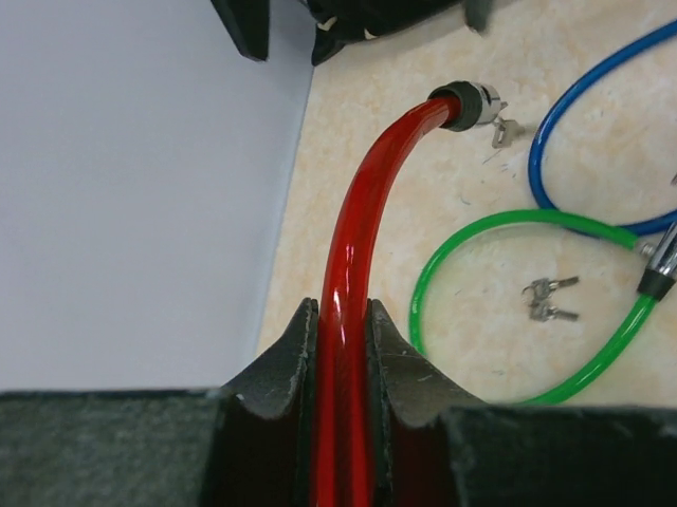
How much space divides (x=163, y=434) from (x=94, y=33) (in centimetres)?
72.9

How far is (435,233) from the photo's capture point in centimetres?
51.4

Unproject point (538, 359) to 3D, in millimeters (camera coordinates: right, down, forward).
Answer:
(172, 91, 388)

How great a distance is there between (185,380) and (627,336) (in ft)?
1.791

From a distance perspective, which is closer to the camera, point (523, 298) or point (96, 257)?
point (523, 298)

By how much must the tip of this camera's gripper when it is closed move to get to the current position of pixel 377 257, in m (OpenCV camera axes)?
(0.046, -0.015, 0.420)

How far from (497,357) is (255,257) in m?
0.442

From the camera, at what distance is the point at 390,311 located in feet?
1.729

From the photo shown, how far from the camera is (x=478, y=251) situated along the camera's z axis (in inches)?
18.33

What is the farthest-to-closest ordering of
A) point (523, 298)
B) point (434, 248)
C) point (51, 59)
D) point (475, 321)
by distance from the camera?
point (51, 59) > point (434, 248) > point (475, 321) > point (523, 298)

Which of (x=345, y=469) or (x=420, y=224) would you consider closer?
(x=345, y=469)

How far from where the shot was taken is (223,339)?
27.30 inches

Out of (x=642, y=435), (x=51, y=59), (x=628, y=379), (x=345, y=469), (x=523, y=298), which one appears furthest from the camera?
(x=51, y=59)

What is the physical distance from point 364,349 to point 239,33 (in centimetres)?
14.1

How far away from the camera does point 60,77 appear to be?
22.83 inches

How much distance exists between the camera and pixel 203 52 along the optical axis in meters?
0.721

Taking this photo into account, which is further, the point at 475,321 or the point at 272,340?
the point at 272,340

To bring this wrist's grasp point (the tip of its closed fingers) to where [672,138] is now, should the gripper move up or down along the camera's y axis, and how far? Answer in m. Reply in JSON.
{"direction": "up", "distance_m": 0.113}

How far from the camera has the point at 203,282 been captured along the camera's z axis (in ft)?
2.239

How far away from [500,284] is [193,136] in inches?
19.73

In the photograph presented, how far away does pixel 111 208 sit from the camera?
60.6 cm

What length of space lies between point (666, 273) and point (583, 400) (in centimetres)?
11.5

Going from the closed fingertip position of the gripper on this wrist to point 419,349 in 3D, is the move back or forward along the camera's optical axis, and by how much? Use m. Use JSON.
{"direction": "forward", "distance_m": 0.323}

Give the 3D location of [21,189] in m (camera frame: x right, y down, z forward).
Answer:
(-0.375, -0.076, 0.540)

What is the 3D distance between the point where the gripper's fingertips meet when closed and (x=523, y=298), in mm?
315

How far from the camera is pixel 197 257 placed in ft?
2.230

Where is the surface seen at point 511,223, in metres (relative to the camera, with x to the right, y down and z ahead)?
(0.164, -0.028, 0.429)
